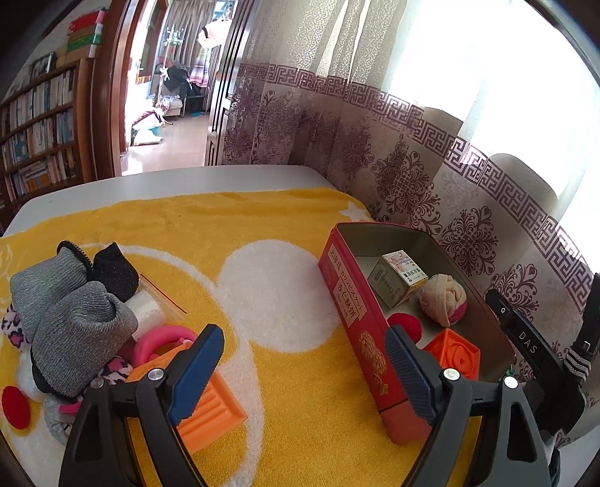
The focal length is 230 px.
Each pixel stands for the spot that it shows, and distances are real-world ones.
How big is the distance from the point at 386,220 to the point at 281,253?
301mm

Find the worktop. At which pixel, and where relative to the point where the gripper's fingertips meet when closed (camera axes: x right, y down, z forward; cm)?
(150,180), offset (-29.8, -19.8, 22.5)

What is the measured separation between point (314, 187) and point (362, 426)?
441mm

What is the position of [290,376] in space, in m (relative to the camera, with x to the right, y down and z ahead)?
(-0.011, 0.095, 0.179)

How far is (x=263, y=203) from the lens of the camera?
0.359m

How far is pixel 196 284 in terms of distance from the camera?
22.2 centimetres

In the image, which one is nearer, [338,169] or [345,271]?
[345,271]

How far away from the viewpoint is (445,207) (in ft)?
0.941

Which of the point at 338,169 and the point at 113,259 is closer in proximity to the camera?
the point at 113,259

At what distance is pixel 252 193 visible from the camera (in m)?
0.380

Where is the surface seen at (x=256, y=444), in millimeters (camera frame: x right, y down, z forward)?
(-35, 133, 129)

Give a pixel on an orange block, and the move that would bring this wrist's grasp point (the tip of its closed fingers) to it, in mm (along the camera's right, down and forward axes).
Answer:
(456,354), offset (138, 47, 33)

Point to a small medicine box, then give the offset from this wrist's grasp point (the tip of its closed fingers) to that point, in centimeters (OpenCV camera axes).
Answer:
[396, 277], offset (10.4, -1.9, 11.4)

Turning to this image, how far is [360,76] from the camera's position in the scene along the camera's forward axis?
33.0cm

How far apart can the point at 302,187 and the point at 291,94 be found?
0.229 m

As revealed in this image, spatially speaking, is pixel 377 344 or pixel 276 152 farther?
pixel 276 152

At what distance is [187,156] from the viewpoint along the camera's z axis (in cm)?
205.7

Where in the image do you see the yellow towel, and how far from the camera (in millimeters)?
[263, 232], 311 millimeters

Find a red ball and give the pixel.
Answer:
(407, 326)

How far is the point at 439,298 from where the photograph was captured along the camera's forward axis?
238mm

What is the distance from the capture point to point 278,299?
23.7 centimetres

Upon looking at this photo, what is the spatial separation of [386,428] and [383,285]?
16.2 cm
